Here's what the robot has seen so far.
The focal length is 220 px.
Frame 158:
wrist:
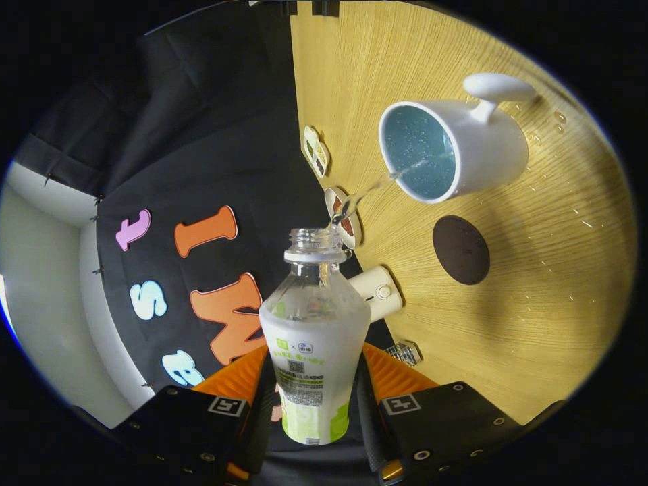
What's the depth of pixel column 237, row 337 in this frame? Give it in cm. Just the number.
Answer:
69.5
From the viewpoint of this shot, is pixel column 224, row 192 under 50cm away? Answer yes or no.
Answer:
no
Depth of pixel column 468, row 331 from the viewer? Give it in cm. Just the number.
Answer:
23.7
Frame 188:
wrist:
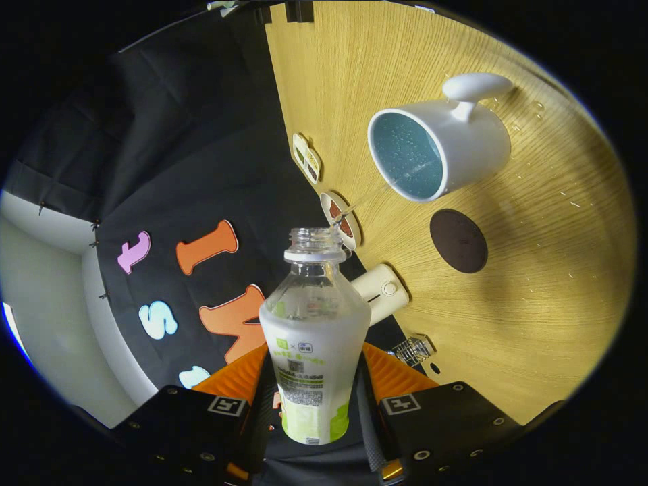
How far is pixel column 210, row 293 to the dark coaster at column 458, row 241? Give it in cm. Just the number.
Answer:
82.0
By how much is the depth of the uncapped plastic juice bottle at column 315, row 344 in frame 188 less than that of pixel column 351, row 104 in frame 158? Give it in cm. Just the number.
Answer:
20.9
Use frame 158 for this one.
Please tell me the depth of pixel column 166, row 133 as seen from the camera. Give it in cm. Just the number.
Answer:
80.4
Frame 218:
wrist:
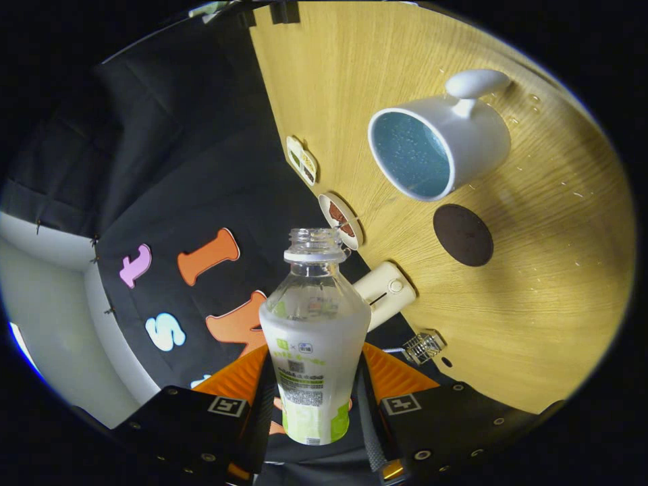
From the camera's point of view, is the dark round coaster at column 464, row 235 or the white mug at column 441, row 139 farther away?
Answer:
dark round coaster
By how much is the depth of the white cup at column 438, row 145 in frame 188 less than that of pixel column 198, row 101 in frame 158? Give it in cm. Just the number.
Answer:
66.4
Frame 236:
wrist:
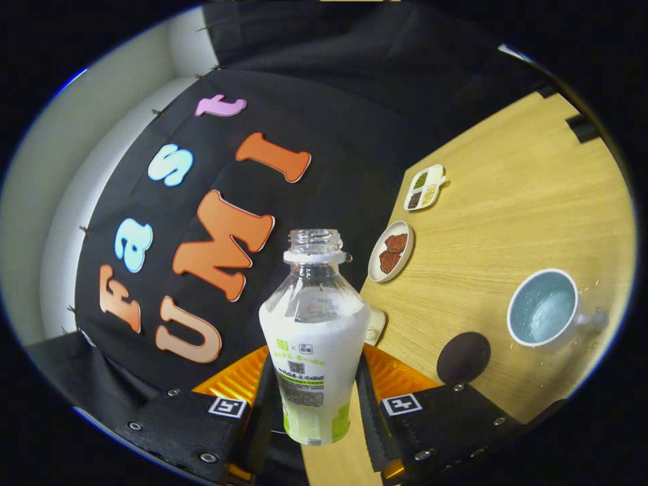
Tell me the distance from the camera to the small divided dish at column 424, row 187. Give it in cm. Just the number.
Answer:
56.1
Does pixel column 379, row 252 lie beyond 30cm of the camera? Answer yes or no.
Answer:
yes
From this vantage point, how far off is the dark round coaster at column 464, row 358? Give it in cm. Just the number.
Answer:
21.6
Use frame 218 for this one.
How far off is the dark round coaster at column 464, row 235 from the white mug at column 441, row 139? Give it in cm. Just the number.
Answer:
19.0
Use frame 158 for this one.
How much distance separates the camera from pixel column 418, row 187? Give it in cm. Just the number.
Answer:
12.8
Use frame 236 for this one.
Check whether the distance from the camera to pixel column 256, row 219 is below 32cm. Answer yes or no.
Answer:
no
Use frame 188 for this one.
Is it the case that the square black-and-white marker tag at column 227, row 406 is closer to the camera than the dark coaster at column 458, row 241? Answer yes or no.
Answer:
yes
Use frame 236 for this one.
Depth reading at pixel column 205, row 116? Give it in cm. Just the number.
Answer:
75.1
